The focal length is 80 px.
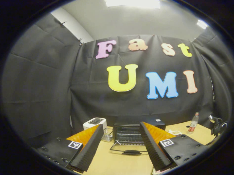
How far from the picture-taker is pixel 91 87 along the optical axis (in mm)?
908

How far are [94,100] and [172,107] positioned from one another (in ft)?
2.895

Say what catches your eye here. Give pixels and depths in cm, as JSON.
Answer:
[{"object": "black electric oven", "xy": [131, 131], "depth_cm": 59.0}]

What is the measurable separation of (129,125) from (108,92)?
493 mm

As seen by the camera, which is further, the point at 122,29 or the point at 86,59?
the point at 122,29

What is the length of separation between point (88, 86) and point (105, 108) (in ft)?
1.174

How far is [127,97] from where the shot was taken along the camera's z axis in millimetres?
820

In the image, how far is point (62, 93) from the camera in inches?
30.48

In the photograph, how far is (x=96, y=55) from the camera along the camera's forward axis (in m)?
1.067

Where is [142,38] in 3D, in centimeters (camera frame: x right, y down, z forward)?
(38.1, -85.5, 96.3)

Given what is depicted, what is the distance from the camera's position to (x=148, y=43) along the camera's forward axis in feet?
2.992

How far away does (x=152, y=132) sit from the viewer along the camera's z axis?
94 millimetres

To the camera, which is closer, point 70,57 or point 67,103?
point 67,103

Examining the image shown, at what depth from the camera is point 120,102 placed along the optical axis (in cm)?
82.6

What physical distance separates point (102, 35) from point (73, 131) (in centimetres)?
301.6

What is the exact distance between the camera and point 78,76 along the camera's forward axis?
0.953 meters

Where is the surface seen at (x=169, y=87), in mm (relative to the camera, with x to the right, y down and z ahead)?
(573, 3, 737)

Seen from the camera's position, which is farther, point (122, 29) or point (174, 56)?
point (122, 29)
